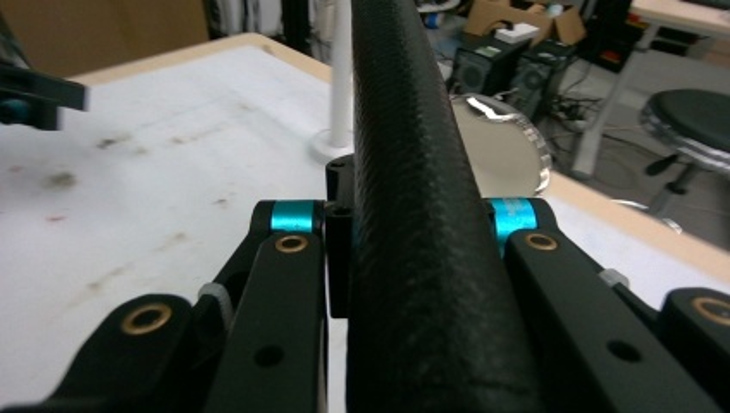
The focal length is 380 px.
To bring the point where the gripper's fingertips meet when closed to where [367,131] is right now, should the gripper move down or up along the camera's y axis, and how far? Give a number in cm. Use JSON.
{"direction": "up", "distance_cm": 2.4}

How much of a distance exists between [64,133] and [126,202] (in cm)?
15.4

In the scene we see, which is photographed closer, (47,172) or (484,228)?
(484,228)

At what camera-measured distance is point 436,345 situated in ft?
0.17

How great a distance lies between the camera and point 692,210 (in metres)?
1.38

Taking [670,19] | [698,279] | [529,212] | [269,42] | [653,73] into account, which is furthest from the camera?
[653,73]

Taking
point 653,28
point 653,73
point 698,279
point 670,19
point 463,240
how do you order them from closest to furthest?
1. point 463,240
2. point 698,279
3. point 670,19
4. point 653,28
5. point 653,73

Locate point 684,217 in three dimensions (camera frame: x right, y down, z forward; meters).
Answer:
(1.161, 0.043, 1.348)

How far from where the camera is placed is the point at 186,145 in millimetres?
411

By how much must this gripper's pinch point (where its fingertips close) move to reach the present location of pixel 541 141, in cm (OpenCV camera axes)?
(11.7, -5.2, 15.3)

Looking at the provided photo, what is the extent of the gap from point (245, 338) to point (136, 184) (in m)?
0.37

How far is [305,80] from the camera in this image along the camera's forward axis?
1.796ft

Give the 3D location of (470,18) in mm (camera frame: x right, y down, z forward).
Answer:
(685, -1212, 2400)

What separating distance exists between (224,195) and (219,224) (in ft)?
0.13

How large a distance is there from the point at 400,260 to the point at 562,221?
35.7 centimetres

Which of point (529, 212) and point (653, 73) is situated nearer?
point (529, 212)

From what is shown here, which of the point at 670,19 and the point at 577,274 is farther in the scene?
the point at 670,19

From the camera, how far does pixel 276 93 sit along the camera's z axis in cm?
51.0

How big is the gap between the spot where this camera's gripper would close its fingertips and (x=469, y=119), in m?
0.20

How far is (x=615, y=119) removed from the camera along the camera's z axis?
1864mm

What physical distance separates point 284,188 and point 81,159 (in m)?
0.21

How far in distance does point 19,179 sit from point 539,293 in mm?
463

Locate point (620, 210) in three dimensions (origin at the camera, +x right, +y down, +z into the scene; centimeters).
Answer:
(27.2, 0.5, 39.5)

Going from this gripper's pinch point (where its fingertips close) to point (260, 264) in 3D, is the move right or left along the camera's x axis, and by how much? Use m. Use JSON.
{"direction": "left", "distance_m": 0.029}

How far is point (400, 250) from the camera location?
0.06 m

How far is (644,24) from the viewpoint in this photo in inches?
83.18

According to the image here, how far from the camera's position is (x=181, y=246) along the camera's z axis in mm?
309
